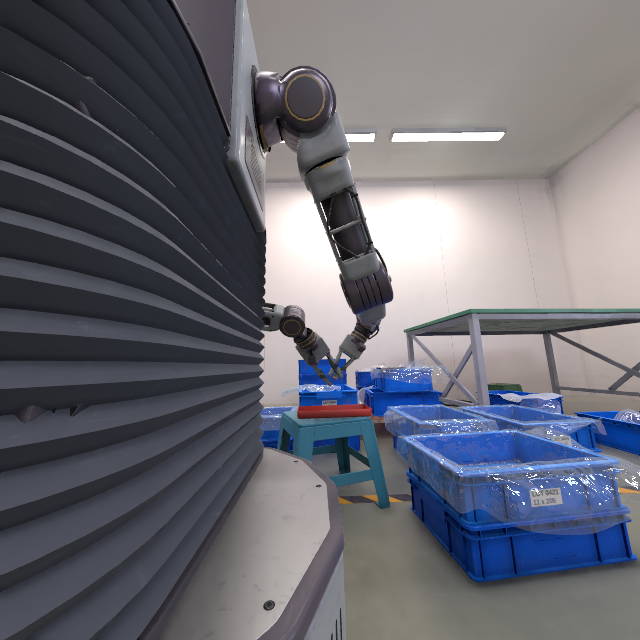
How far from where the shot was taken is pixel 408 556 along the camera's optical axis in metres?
0.59

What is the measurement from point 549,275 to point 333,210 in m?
4.11

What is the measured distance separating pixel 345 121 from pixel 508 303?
2.88 meters

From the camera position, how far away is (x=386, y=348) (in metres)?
3.17

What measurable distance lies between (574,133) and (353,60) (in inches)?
104.90

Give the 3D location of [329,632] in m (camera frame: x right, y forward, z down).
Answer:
(0.008, 0.226, 0.273)

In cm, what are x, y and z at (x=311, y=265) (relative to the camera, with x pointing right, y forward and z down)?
(-10.9, 333.9, -70.1)

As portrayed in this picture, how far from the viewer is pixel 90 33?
6.45 inches

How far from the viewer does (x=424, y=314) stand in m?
3.25

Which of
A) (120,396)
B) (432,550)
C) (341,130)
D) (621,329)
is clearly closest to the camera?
(120,396)

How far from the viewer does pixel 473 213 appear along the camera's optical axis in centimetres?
349.7

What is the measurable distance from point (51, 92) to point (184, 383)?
0.661 ft

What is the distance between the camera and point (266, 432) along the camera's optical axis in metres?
1.19

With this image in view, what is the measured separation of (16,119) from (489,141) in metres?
4.01

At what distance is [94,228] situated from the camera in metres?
0.15

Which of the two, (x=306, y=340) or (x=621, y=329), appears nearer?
(x=306, y=340)

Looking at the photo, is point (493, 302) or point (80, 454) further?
point (493, 302)

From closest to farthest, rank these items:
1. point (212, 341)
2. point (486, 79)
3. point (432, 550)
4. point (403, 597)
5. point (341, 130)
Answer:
point (212, 341) < point (341, 130) < point (403, 597) < point (432, 550) < point (486, 79)

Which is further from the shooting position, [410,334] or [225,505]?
[410,334]

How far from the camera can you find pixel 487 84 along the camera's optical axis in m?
2.35

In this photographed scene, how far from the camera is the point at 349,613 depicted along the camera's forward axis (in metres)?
0.46

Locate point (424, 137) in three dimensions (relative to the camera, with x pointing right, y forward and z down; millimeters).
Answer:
(1131, 2809, -1976)

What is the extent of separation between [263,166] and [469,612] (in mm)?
897
